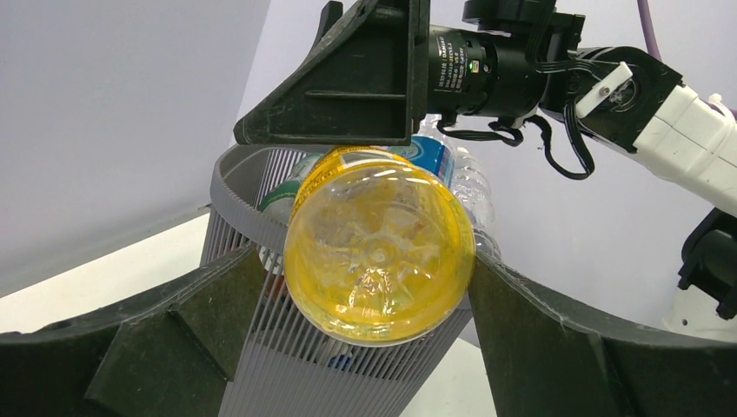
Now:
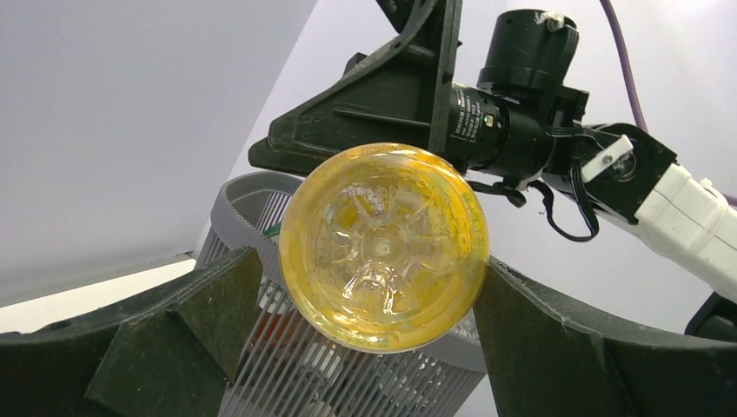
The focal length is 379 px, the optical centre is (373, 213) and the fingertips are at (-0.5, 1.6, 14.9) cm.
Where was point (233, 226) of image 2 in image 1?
[230, 204]
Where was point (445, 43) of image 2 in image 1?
[413, 2]
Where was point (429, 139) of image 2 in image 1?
[406, 110]
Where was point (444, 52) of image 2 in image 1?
[414, 12]
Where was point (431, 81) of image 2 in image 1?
[404, 44]
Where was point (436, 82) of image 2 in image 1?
[408, 47]
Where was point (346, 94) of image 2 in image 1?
[315, 74]
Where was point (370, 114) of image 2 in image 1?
[343, 92]
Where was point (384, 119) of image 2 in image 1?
[358, 96]
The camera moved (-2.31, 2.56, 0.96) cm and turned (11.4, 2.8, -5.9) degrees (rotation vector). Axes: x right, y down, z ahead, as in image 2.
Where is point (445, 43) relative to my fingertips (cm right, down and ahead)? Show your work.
In image 1: (413, 2)
Lens distortion: small
With the camera's turn undone = (413, 2) rotated by (-11.4, -2.8, 5.9) degrees = (408, 96)
Parallax in y = 96 − 43 = 53 px
Pixels from centre = 96 − 213 = -117 px
Depth = (focal length × move down − pixels from centre × move ahead) ÷ parallax = (379 × 2.56 − (-117) × 0.96) ÷ 53 = (970.24 − (-112.32)) ÷ 53 = 1082.56 ÷ 53 = 20.4 cm
Right of the camera = (x − centre x) × depth ÷ focal length = (445 − 373) × 20.4 ÷ 379 = 3.9 cm
Down from the camera = (y − centre y) × depth ÷ focal length = (43 − 213) × 20.4 ÷ 379 = -9.2 cm
From the fingertips = (right, down, depth) − fingertips = (3.9, -9.2, 20.4) − (-0.5, 1.6, 14.9) = (4.4, -10.8, 5.5) cm
Between the fingers? no
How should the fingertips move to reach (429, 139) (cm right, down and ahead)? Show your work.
In image 1: (406, 110)
Lens distortion: small
With the camera's turn undone = (406, 110) rotated by (-11.4, -2.8, 5.9) degrees = (393, 191)
Parallax in y = 191 − 139 = 52 px
Pixels from centre = 191 − 213 = -22 px
Depth = (focal length × move down − pixels from centre × move ahead) ÷ parallax = (379 × 2.56 − (-22) × 0.96) ÷ 52 = (970.24 − (-21.12)) ÷ 52 = 991.36 ÷ 52 = 19.1 cm
Right of the camera = (x − centre x) × depth ÷ focal length = (429 − 373) × 19.1 ÷ 379 = 2.8 cm
Down from the camera = (y − centre y) × depth ÷ focal length = (139 − 213) × 19.1 ÷ 379 = -3.7 cm
From the fingertips = (right, down, depth) − fingertips = (2.8, -3.7, 19.1) − (-0.5, 1.6, 14.9) = (3.3, -5.3, 4.2) cm
Between the fingers? no
